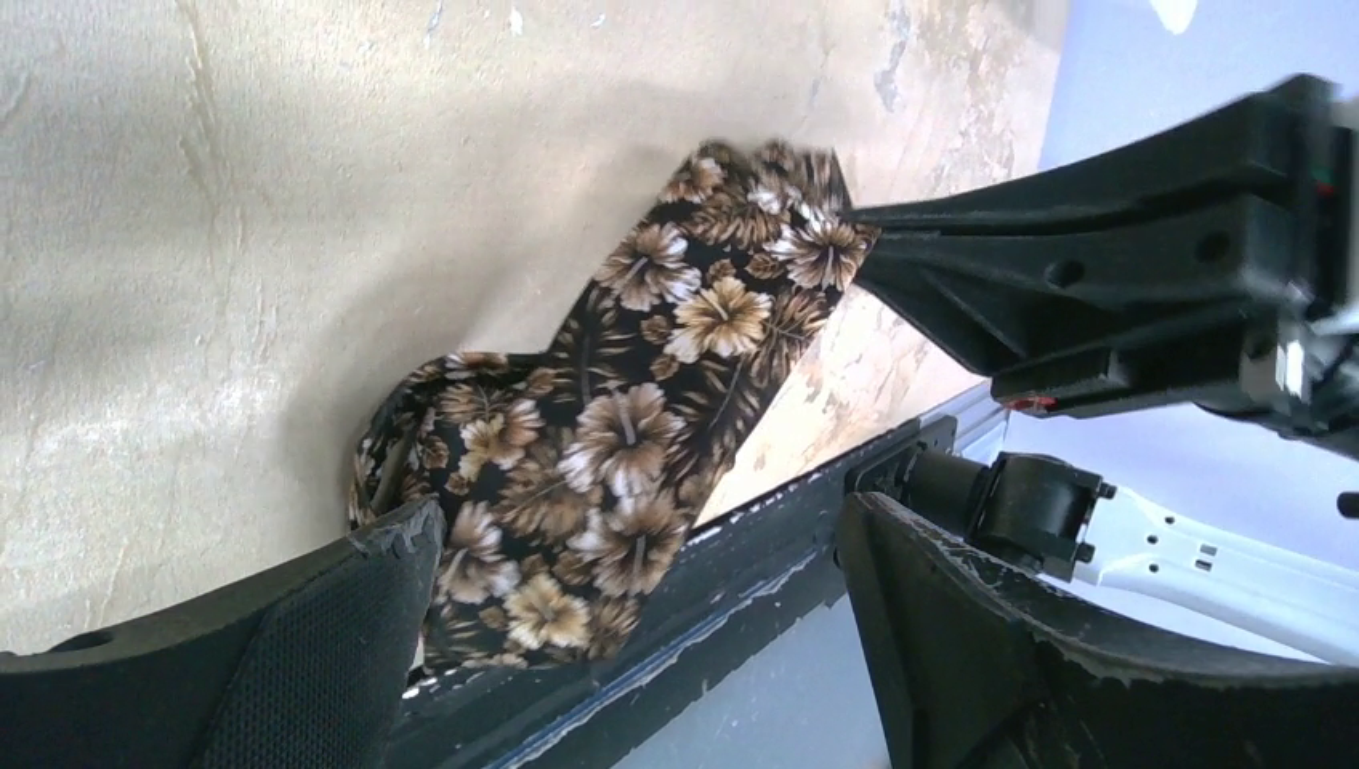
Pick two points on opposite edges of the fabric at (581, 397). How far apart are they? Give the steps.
Actual size ≈ 17.5 cm
Opposite edges: (425, 649), (736, 150)
Size in the image = sqrt((736 - 425)^2 + (649 - 150)^2) = 588 px
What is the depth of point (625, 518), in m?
0.179
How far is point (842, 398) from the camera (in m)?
0.480
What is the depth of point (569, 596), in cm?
18.3
